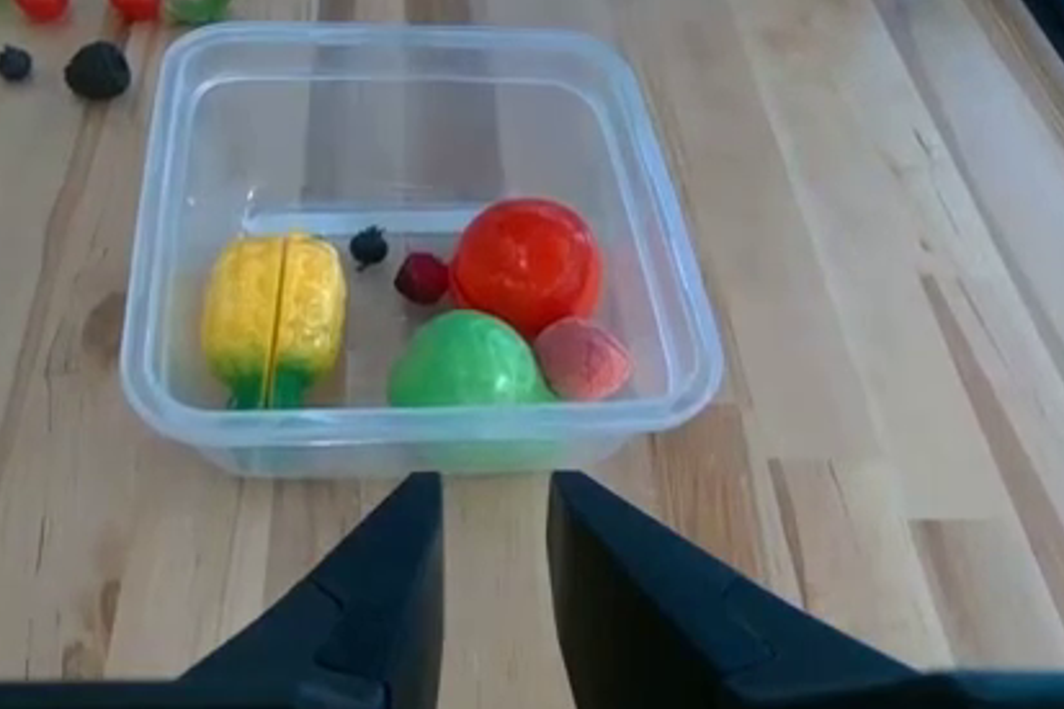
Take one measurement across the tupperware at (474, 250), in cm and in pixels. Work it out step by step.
Real size ≈ 16.7 cm
Edge pixels: (135, 250), (691, 250)
Apparent size = 691 - 135 = 556 px
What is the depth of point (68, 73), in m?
0.35
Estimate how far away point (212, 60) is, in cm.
28.9
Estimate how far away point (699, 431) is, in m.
0.30
